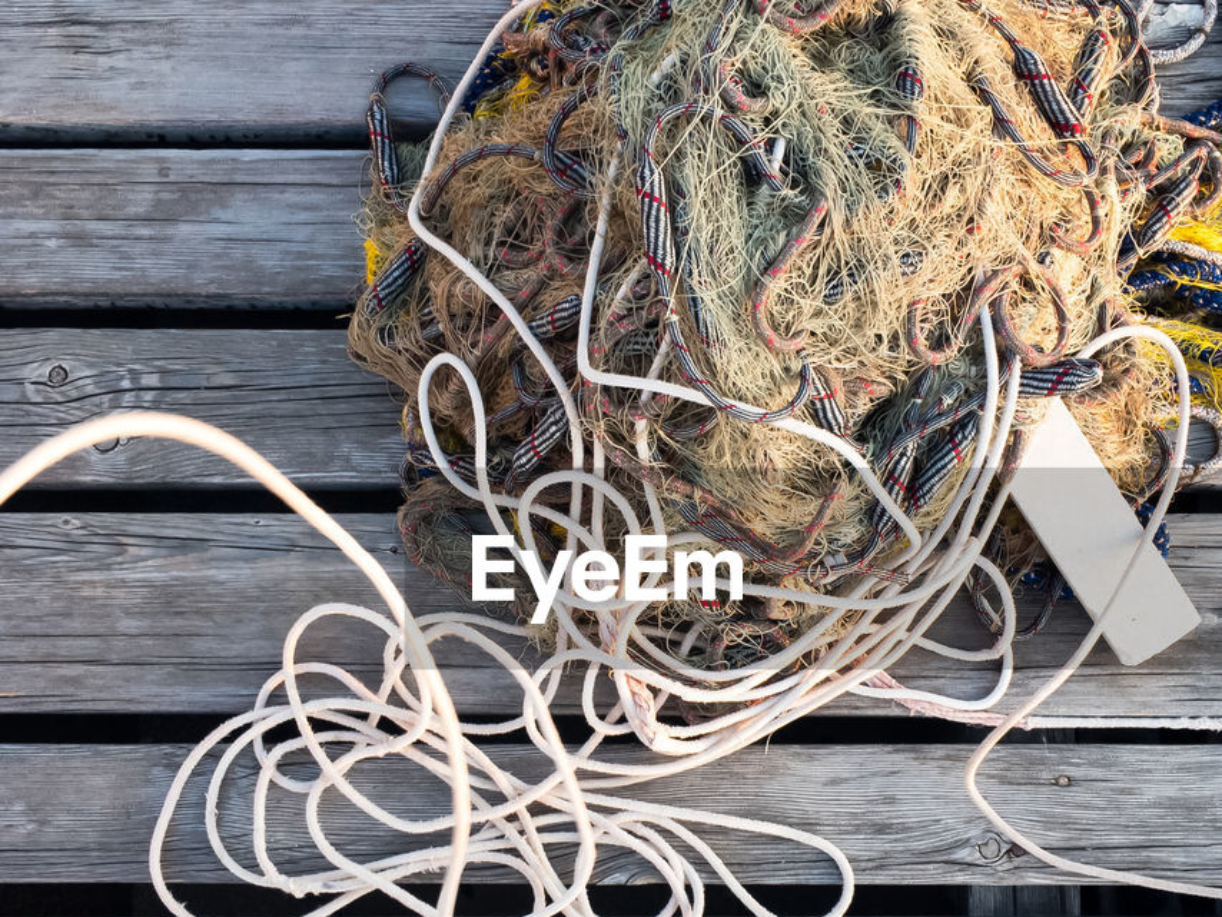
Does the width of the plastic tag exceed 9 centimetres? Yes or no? No.
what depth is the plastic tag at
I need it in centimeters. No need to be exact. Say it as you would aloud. Ninety-four centimetres.
